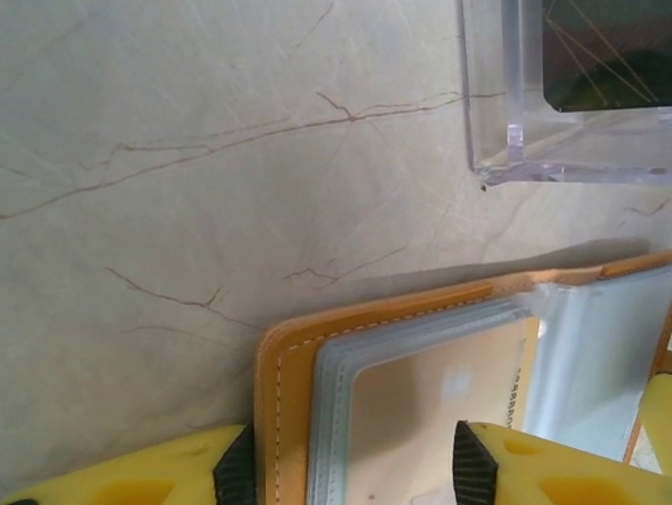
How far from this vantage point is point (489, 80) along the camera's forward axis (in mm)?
101

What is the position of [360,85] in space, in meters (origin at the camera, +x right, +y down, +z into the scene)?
(0.004, -0.029, 0.085)

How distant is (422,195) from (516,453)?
5.0 centimetres

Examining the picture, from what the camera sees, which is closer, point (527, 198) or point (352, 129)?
point (352, 129)

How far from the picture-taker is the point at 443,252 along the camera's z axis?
0.108m

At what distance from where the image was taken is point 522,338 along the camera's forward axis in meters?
0.113

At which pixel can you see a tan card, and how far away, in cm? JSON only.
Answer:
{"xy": [435, 384], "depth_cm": 9.8}

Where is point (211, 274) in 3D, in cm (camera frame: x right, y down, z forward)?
(-2.0, 0.3, 8.0)

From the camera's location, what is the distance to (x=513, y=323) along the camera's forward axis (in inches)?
4.31

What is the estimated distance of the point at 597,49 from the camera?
0.303 ft

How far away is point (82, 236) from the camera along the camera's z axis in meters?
0.068

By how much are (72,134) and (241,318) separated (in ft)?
0.123

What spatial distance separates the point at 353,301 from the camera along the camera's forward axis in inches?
3.83

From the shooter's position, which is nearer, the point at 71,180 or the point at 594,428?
the point at 71,180

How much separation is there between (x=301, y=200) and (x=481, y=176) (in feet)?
0.146

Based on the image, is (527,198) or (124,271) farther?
(527,198)

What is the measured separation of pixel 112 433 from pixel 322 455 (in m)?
0.035

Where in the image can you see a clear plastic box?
(499,81)

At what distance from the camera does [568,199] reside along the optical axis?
0.128m
